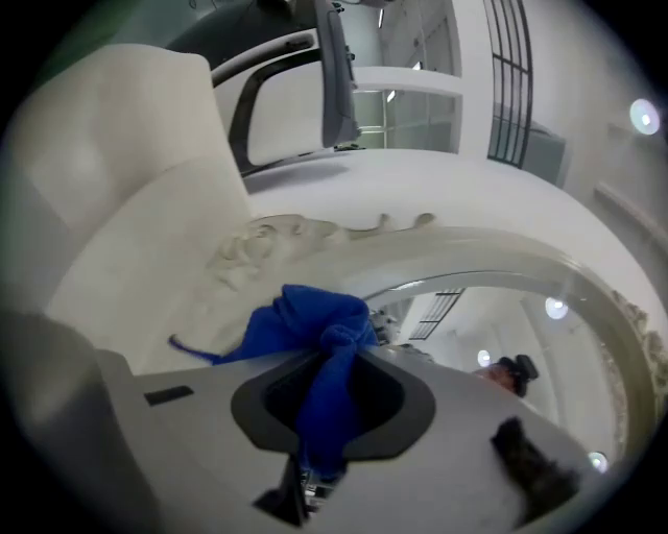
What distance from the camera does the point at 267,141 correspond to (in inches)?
16.53

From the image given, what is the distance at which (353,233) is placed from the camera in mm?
190

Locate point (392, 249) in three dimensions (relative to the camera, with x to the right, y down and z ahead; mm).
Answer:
(52, -16, 141)

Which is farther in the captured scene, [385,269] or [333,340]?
[385,269]

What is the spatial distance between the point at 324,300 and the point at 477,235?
0.619 feet

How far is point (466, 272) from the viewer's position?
0.497ft

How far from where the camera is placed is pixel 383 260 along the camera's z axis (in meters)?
0.14

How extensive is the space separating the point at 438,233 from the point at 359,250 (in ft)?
0.31

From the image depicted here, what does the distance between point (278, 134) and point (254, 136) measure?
7.9 cm

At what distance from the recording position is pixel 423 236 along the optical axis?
0.15 m

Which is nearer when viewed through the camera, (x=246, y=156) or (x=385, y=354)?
(x=385, y=354)

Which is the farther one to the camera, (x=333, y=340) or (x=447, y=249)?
(x=447, y=249)

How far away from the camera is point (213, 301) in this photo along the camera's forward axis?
139 millimetres

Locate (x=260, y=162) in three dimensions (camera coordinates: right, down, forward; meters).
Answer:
(-0.294, -0.403, 0.510)

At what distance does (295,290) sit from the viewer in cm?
11.1

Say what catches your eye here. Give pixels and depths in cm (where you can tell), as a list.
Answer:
- vanity mirror (492, 314)
- blue cloth (313, 323): 10.2 cm

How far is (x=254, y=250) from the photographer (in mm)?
178

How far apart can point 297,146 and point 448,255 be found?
1.885 ft
